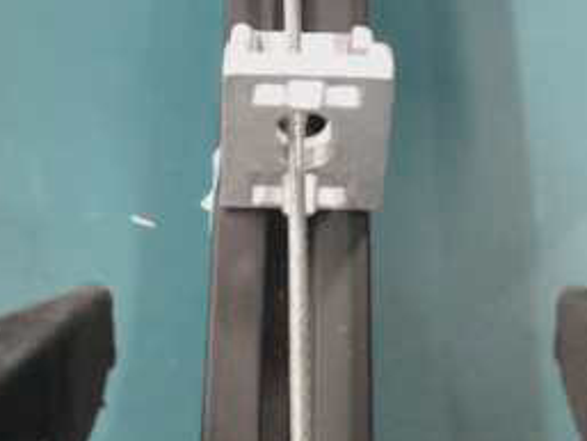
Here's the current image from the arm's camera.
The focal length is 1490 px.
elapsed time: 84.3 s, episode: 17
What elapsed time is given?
84.3 s

Which has more distance from the camera: point (158, 17) or the spot @ (304, 126)? Reply in plain English.
It would be point (158, 17).

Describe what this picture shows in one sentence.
A light grey and white plastic piece sits on a dark grooved rail with a thin pale cable or rod running along it, over a teal surface, with dark gripper fingers at the lower left and right edges.

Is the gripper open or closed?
The gripper is open, with its two dark fingers spread apart.

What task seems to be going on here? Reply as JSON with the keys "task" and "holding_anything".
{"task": "possibly working on a cable or rod seated in a clip on a rail", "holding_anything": false}

In this picture, how far from the camera is point (117, 243)? Reply in plain English.
Approximately 22.7 cm.

